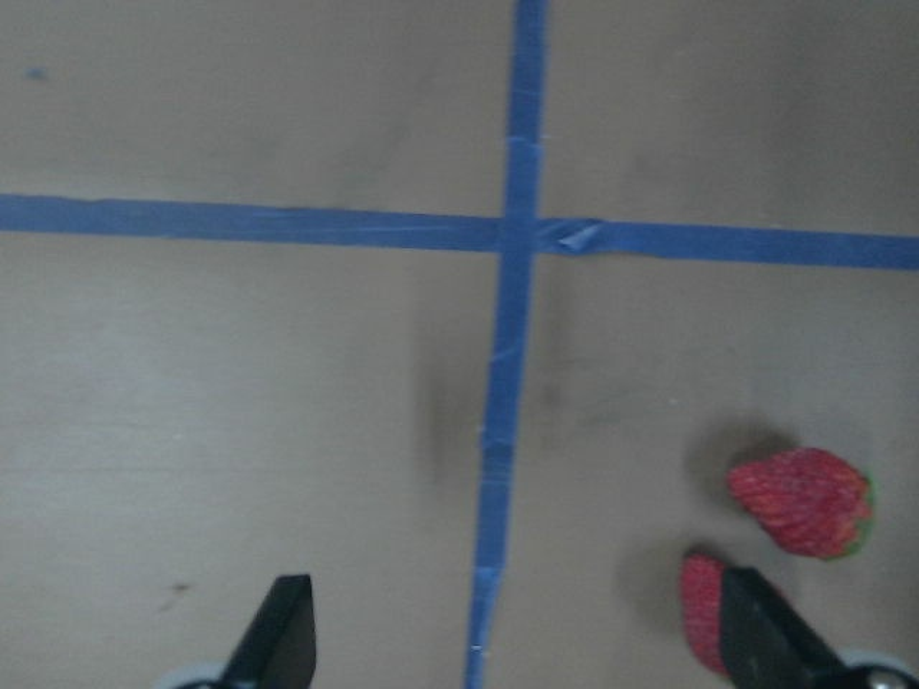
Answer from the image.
1. Shift the hand to face the strawberry at (x=809, y=498): how much over and up or down? A rough figure will do.
right 8 cm, then up 1 cm
